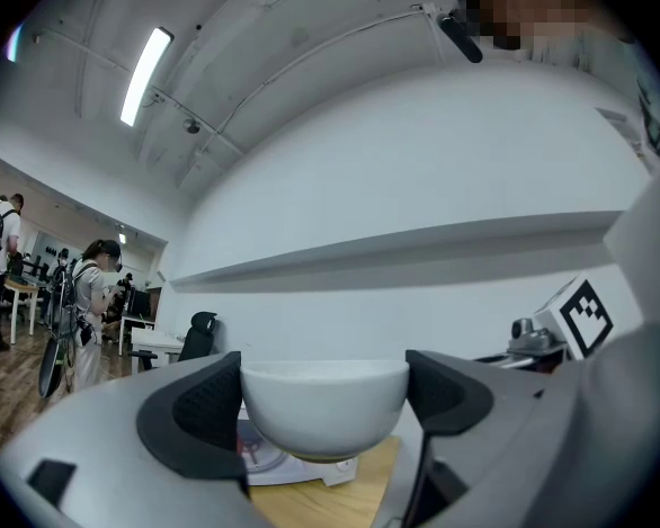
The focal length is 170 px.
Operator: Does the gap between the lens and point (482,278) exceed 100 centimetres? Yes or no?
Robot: no
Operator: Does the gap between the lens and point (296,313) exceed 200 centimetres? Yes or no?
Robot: no
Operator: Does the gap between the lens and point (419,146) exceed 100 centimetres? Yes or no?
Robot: no
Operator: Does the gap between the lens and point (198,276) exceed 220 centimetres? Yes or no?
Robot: no
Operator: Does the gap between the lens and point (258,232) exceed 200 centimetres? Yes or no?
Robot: no
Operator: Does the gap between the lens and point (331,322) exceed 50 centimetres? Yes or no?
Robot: yes
